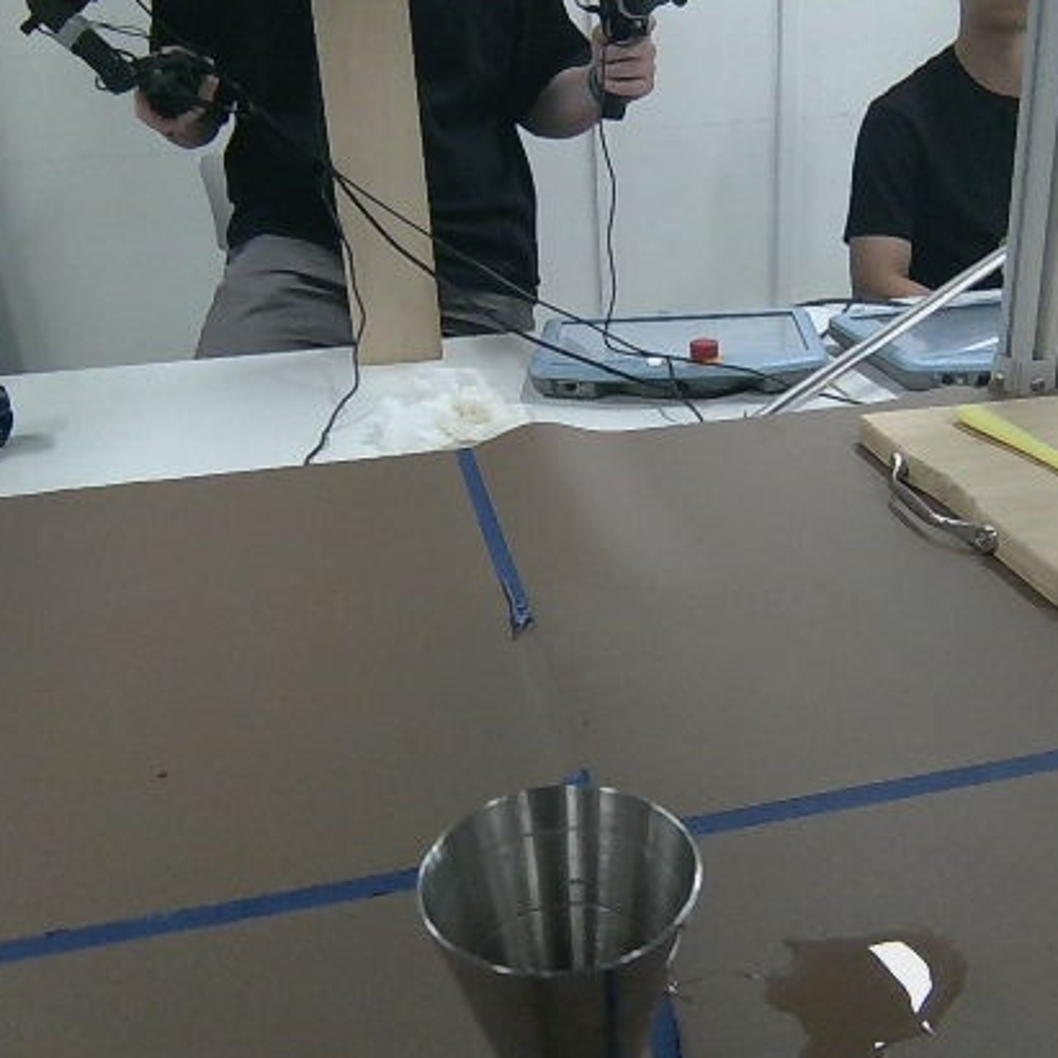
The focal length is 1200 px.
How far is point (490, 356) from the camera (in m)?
1.33
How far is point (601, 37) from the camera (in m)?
1.37
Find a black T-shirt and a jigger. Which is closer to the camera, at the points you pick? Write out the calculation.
Black T-shirt: pixel (940, 135), depth ≈ 182.2 cm
Jigger: pixel (557, 894), depth ≈ 22.2 cm
Depths: 22.2 < 182.2
Closer: jigger
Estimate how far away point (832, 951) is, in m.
0.34
